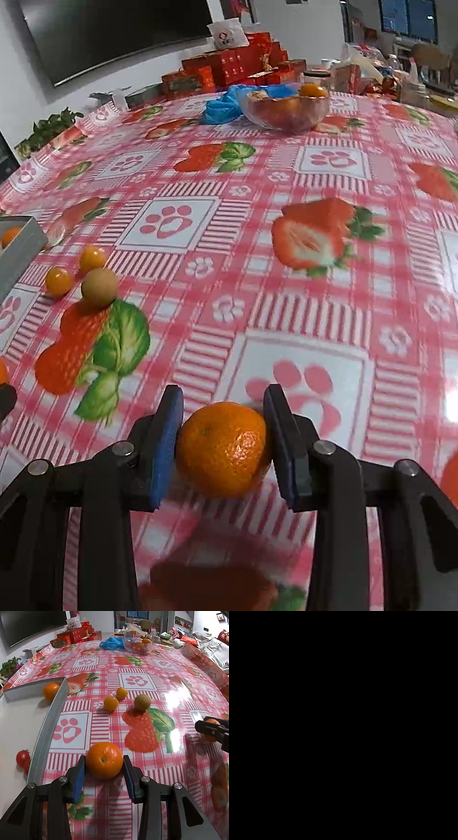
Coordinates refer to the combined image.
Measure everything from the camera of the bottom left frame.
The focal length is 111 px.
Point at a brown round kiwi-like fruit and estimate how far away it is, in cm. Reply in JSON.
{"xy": [142, 702], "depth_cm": 15.6}
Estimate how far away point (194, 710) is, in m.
0.167
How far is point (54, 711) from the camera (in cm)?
15.2
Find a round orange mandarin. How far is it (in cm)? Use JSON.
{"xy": [104, 762], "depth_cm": 10.1}
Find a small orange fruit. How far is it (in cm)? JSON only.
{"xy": [51, 691], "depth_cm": 17.3}
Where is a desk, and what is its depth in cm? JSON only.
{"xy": [139, 682], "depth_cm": 21.4}
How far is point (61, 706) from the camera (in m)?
0.176
